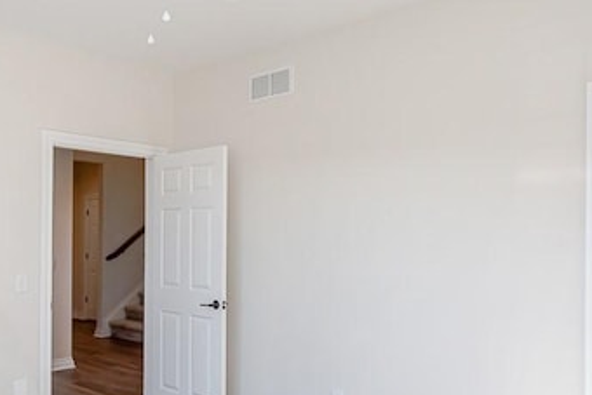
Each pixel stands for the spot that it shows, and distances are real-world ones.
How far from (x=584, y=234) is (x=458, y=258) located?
0.64 m

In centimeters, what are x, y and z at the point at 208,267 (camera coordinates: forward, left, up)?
(406, 64, -51)

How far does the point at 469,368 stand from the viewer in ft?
9.51

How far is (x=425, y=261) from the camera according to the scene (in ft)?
10.3

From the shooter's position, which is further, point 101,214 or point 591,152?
point 101,214

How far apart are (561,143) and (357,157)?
46.5 inches

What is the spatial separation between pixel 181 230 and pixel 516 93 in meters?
2.55

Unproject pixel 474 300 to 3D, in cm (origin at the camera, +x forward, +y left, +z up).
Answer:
(292, -94, -55)

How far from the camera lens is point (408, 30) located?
3.34 meters

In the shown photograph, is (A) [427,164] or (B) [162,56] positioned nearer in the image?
(A) [427,164]

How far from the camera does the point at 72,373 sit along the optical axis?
18.8 feet

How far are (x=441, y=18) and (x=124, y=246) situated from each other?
5991 millimetres

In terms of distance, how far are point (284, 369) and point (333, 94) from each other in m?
1.86

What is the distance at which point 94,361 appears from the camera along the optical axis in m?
6.28

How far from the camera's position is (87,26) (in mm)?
3750

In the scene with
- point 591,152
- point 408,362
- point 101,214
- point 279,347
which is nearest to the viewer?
point 591,152

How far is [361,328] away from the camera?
3384mm

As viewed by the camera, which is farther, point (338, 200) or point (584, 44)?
point (338, 200)

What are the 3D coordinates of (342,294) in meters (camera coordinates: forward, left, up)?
(3.50, -0.29, -0.62)

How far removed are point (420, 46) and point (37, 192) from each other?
2673 millimetres

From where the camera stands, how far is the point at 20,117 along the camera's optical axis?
3856 mm

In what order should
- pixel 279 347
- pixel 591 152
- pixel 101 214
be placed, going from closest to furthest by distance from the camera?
pixel 591 152, pixel 279 347, pixel 101 214

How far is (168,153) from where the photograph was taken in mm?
4644
